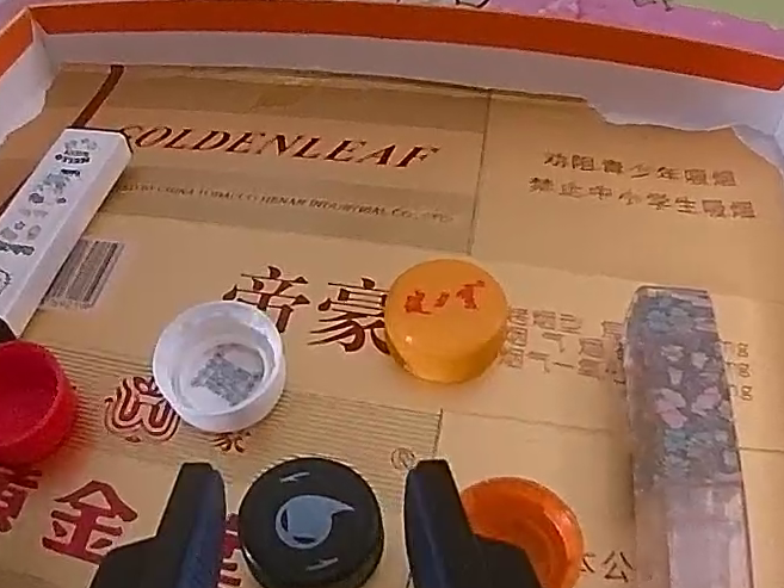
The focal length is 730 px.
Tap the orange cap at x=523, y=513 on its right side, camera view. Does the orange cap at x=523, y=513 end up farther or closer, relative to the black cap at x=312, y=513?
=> closer
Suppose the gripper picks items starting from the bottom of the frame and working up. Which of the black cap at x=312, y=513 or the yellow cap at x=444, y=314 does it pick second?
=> the yellow cap
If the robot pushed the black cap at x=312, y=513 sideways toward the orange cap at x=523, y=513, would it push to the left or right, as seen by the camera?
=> right
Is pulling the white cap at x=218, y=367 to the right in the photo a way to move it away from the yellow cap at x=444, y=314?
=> no
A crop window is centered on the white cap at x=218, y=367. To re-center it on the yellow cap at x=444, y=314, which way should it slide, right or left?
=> right
